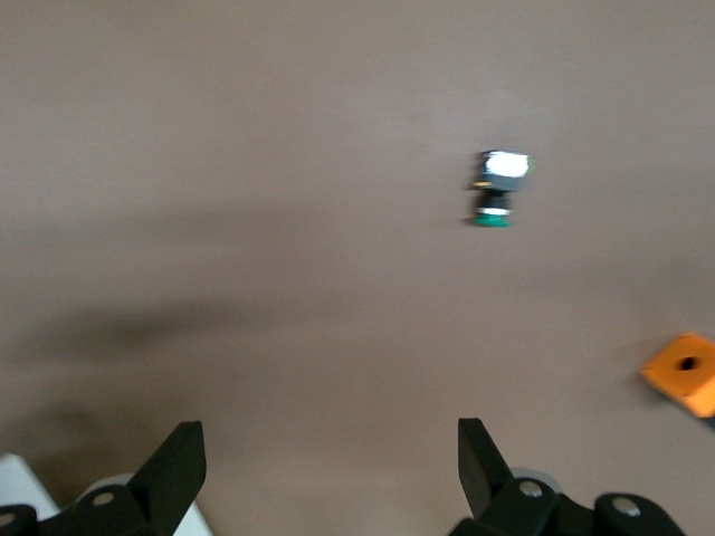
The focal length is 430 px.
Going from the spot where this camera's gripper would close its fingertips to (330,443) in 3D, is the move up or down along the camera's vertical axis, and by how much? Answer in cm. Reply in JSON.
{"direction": "down", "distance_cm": 15.4}

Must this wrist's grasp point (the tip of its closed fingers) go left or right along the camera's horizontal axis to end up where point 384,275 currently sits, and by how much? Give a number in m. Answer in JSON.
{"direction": "right", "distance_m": 0.039}

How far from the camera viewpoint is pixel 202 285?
47.5 centimetres

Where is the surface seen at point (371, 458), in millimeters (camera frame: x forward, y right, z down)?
(538, 14, 236)

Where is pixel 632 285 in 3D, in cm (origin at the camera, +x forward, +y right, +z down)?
(51.1, 32.5, 1.9)

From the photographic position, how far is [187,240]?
0.462 meters

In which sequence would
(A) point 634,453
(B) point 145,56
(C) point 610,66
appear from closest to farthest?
1. (B) point 145,56
2. (C) point 610,66
3. (A) point 634,453

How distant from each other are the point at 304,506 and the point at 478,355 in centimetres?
29.2

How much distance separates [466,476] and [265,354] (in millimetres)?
390

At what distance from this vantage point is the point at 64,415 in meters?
0.495

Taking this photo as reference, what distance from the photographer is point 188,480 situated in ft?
0.451

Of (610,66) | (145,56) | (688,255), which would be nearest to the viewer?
(145,56)

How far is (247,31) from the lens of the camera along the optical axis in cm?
42.1

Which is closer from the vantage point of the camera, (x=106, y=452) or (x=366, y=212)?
(x=366, y=212)

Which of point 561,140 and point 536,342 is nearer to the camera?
point 561,140

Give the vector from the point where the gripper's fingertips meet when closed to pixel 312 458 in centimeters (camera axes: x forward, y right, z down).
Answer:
(36.7, -4.8, 17.3)

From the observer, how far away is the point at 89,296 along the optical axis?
467 millimetres

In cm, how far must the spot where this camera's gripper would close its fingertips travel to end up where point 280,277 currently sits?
32.8

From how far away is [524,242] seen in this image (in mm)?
489

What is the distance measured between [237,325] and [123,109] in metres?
0.251

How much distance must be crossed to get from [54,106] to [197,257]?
19.9 centimetres

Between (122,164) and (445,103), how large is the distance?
1.113 feet

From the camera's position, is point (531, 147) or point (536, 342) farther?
point (536, 342)

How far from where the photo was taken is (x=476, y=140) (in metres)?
0.460

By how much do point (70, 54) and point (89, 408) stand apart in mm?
379

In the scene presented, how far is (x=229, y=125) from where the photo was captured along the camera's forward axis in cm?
43.9

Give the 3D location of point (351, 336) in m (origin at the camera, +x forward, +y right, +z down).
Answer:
(0.500, -0.010, 0.077)
